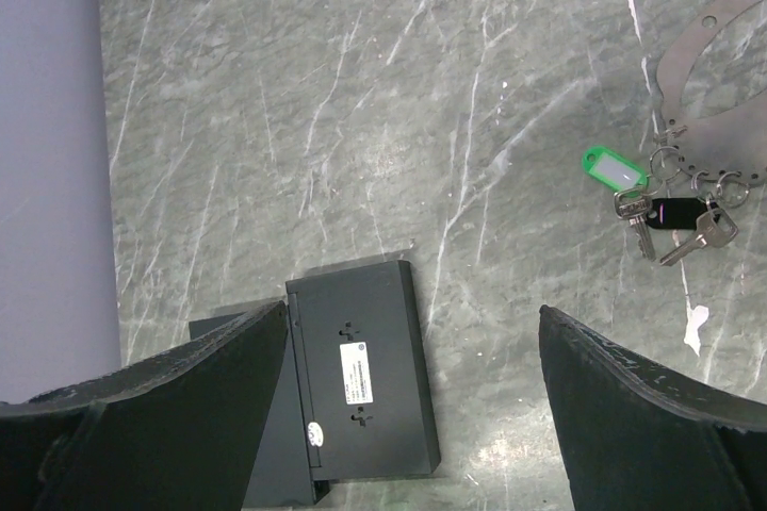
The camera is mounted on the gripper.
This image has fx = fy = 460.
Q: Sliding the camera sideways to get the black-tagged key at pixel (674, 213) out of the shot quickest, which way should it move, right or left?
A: left
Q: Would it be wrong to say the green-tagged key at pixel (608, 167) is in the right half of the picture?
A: no
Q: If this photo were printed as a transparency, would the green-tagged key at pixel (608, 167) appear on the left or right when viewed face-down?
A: left
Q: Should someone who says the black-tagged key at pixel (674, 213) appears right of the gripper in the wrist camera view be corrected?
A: no
